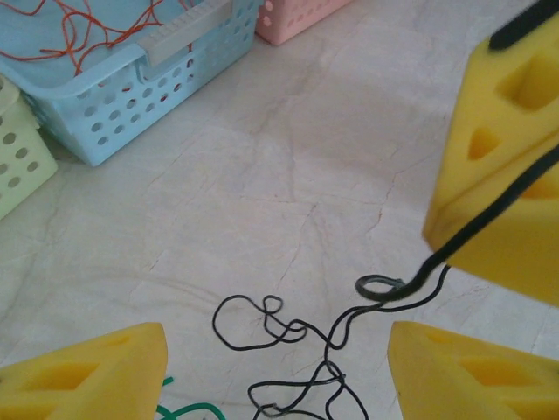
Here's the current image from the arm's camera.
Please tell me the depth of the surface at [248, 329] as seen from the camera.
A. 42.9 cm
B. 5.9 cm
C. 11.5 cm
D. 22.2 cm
D
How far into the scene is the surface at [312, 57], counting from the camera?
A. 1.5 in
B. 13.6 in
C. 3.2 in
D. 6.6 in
B
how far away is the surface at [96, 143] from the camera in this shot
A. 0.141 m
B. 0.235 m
B
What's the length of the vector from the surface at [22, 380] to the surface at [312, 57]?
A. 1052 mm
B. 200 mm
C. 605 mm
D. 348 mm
D
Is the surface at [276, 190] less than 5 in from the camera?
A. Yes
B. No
B
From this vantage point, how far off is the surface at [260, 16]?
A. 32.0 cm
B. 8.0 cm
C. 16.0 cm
A
